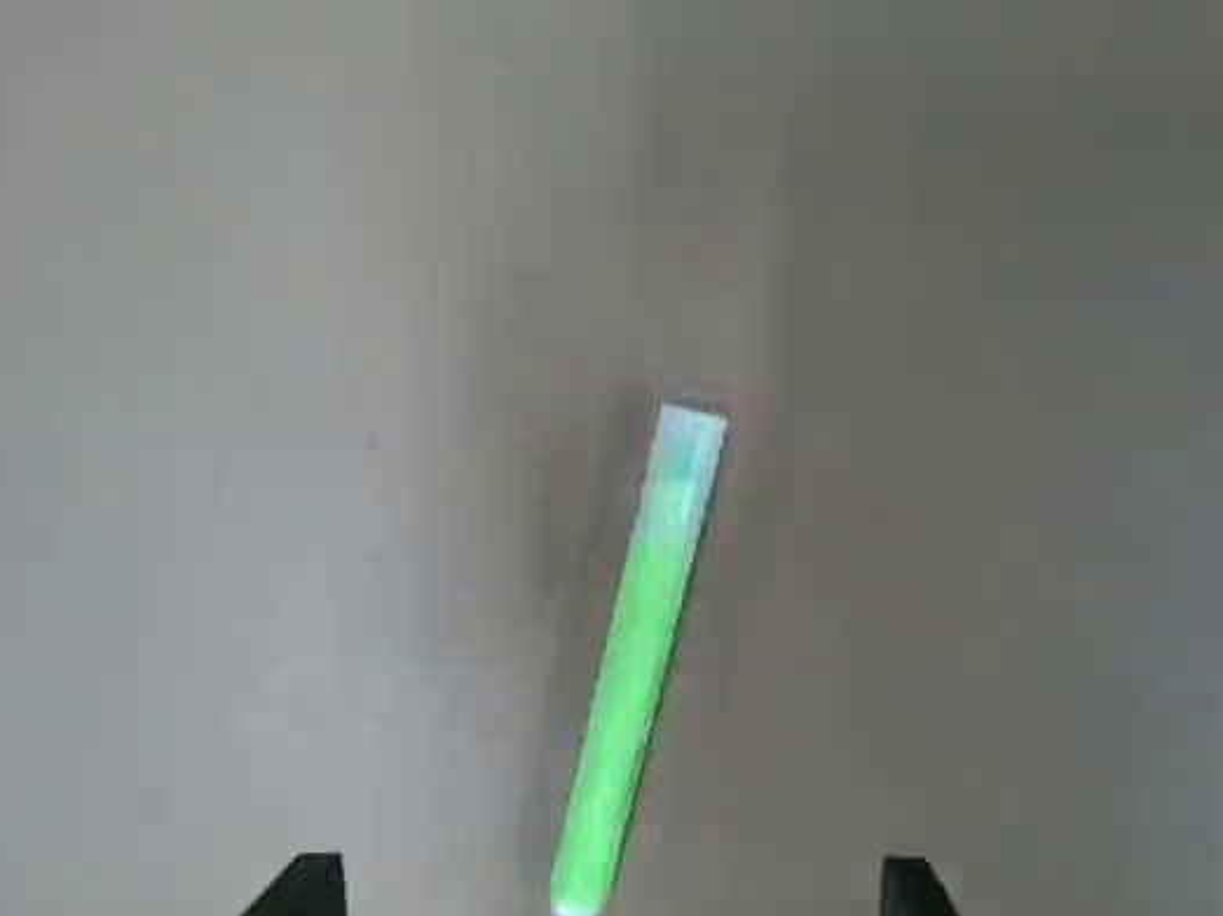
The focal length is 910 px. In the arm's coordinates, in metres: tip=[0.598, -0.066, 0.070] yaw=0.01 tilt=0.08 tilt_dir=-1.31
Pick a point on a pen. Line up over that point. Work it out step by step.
Pen: pixel (631, 666)
Going straight down, the gripper lands at: (632, 731)
Offset right in the picture ≈ 0.000 m
Offset up in the picture ≈ 0.016 m
Picture right, in the arm's axes = (cos(yaw), sin(yaw)) = (cos(0.01), sin(0.01)) = (1.000, 0.010)
Picture up, in the arm's axes = (-sin(yaw), cos(yaw)) = (-0.010, 1.000)
Move = offset right * picture right + offset up * picture up = 0.000 * (1.000, 0.010) + 0.016 * (-0.010, 1.000) = (0.000, 0.016) m
Goal = tip + move = (0.598, -0.066) + (0.000, 0.016) = (0.598, -0.050) m
Length of the move = sqrt(0.000^2 + 0.016^2) = 0.016 m
Lined up to begin with (within 0.02 m)? 0.016 < 0.02, so yes
